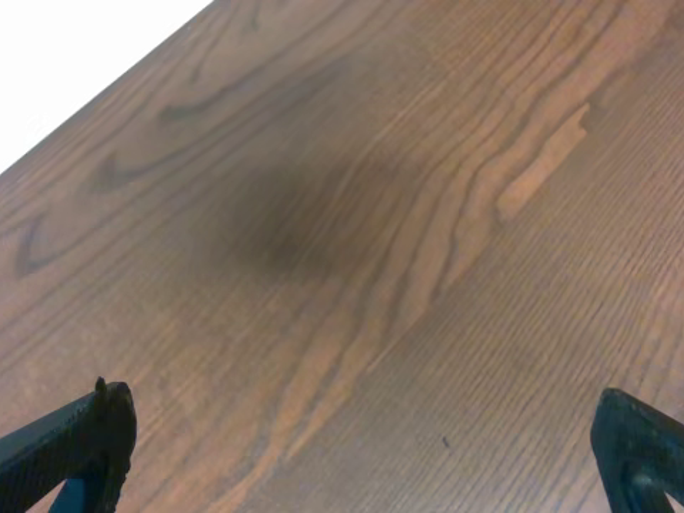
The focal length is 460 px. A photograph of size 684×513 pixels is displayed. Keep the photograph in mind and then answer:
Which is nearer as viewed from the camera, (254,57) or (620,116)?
(620,116)

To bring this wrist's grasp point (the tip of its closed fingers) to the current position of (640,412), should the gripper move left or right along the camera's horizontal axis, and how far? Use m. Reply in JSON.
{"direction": "right", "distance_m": 0.048}

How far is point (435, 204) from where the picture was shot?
34.3 cm

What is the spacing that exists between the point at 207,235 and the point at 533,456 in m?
0.275

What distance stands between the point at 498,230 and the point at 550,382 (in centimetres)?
10.9

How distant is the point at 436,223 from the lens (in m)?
0.338

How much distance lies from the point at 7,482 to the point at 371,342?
260 millimetres

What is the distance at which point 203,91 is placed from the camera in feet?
1.352

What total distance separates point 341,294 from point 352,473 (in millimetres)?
117

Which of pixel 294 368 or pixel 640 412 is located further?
pixel 294 368

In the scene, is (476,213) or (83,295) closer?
(476,213)

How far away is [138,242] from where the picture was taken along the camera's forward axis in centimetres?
37.0

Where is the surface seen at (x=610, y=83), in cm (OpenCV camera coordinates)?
(21.4, -13.8, 35.6)

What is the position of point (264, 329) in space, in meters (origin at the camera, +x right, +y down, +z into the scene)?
(-0.054, 0.052, 0.330)

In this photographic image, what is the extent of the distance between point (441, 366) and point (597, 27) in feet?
1.028

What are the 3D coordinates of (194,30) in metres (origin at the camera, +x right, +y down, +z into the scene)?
(-0.138, -0.213, 0.439)

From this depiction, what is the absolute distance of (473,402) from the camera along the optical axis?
0.961 ft

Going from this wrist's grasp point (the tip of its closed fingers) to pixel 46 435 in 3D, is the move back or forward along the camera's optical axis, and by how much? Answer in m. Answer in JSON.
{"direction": "back", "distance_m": 0.022}

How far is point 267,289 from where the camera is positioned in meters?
0.340

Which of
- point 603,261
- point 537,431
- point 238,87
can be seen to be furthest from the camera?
point 238,87

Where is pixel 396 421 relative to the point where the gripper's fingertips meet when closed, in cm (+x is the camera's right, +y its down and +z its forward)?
(3.1, 7.2, 20.2)

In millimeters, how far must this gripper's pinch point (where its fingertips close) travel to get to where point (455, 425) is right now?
219

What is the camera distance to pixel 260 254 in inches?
13.82

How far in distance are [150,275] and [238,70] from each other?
0.197 meters

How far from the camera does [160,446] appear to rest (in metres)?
0.314

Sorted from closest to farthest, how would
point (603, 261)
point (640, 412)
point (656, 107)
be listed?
point (640, 412), point (603, 261), point (656, 107)

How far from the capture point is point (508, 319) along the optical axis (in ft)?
1.006
